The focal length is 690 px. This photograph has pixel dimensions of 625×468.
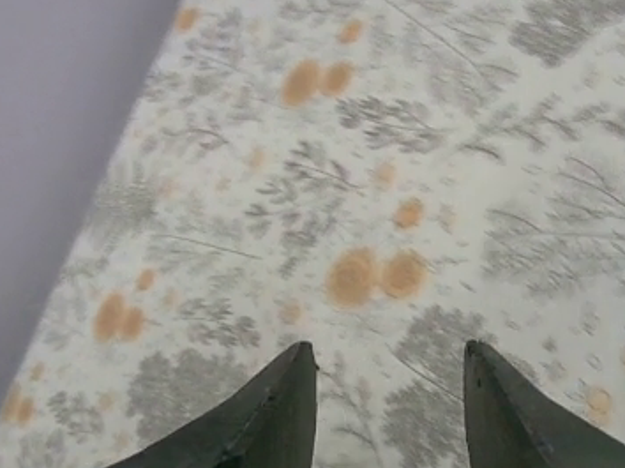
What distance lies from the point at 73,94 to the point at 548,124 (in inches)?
22.04

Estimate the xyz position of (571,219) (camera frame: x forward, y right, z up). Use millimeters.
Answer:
(340, 132, 7)

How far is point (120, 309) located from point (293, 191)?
21.0 centimetres

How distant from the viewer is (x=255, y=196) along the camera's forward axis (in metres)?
0.534

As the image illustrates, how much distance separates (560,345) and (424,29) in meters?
0.243

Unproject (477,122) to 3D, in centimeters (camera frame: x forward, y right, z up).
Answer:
(40.6, 9.8, 6.6)

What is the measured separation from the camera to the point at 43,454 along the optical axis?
0.625 metres

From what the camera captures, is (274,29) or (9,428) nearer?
(274,29)

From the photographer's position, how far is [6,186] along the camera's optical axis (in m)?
0.752

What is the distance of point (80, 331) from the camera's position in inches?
25.69

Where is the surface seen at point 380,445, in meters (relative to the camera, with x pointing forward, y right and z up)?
(0.376, 0.038, -0.117)

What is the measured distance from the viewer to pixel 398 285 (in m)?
0.406

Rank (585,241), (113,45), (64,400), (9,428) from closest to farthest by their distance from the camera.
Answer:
(585,241)
(64,400)
(9,428)
(113,45)

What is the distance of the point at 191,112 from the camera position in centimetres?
64.6

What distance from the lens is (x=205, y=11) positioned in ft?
2.270

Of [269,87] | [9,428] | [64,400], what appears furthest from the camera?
[9,428]

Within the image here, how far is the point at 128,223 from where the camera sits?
0.656m

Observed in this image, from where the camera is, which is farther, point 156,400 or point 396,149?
point 156,400

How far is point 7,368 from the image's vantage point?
79.3 centimetres

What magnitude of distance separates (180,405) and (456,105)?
0.949 ft

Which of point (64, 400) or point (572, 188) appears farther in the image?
point (64, 400)

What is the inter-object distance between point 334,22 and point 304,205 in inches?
5.98

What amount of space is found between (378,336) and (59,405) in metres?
0.361
